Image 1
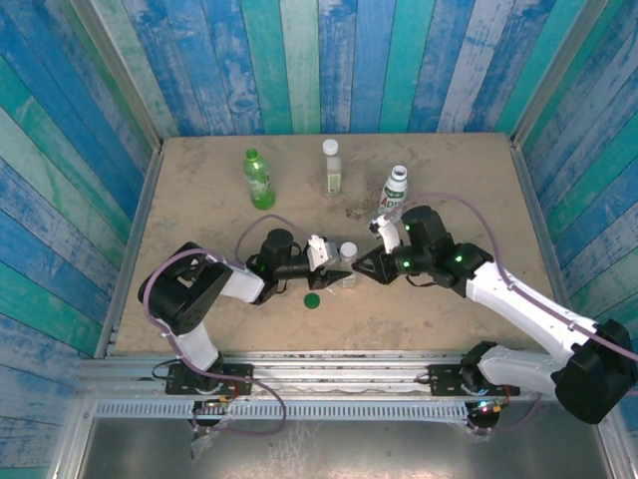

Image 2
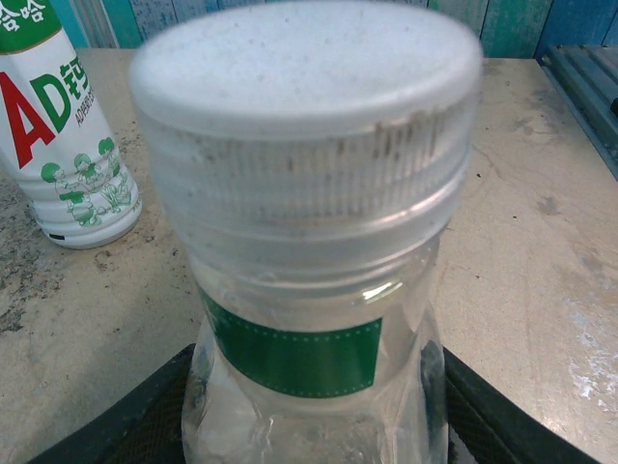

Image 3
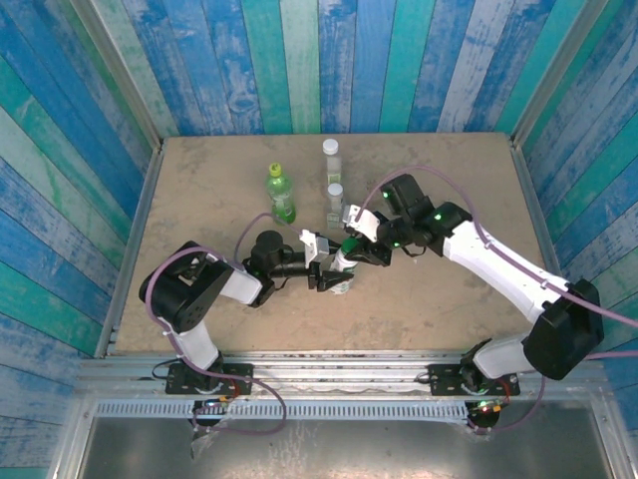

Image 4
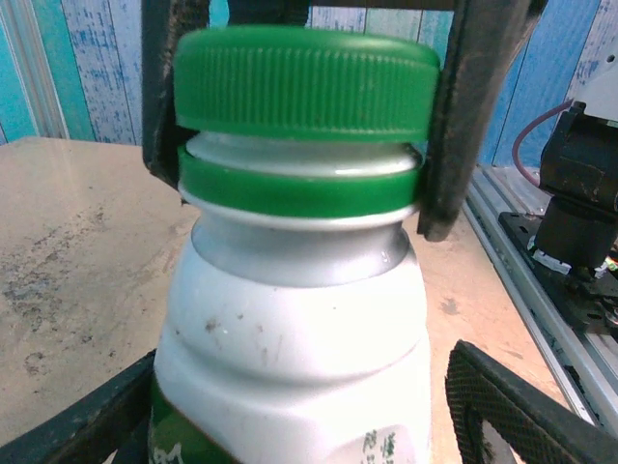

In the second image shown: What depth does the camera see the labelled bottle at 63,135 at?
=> Approx. 20.6 cm
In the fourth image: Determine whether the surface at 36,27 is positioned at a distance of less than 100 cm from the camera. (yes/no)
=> Yes
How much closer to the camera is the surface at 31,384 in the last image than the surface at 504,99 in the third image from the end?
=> 17.3 cm
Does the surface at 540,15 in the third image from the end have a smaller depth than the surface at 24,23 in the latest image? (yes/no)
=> Yes
